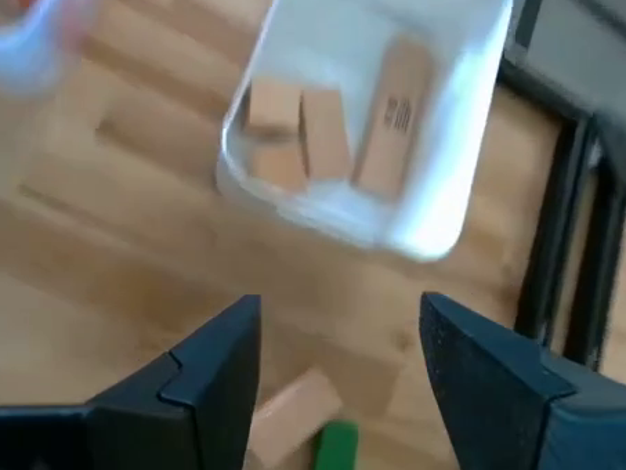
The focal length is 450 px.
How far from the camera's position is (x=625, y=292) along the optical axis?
409 millimetres

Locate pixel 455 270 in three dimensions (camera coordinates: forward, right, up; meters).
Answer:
(0.351, 0.110, -0.027)

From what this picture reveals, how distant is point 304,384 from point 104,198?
172mm

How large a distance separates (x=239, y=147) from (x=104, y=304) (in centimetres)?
12.5

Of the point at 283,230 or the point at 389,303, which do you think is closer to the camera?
the point at 283,230

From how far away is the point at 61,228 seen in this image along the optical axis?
0.834 ft

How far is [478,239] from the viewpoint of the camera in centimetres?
36.3

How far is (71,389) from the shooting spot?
246mm

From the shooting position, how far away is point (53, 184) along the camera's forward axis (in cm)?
25.5

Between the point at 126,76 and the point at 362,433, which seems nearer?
the point at 126,76

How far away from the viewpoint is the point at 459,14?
1.047 feet

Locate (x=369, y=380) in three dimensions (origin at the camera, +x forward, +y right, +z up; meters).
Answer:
(0.312, 0.039, -0.101)

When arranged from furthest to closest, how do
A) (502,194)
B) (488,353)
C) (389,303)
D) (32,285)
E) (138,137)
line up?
1. (502,194)
2. (389,303)
3. (138,137)
4. (32,285)
5. (488,353)

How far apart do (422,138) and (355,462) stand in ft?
0.732

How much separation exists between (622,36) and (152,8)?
2.238m

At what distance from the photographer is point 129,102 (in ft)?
0.906

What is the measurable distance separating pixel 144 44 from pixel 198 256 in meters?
0.140

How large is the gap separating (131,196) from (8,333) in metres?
0.100

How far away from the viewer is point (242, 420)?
8.5 centimetres

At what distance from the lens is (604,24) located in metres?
1.860

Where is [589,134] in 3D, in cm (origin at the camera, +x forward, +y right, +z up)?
(39.4, 24.1, 8.7)

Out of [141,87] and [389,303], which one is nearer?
[141,87]

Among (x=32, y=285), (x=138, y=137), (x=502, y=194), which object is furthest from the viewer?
(x=502, y=194)
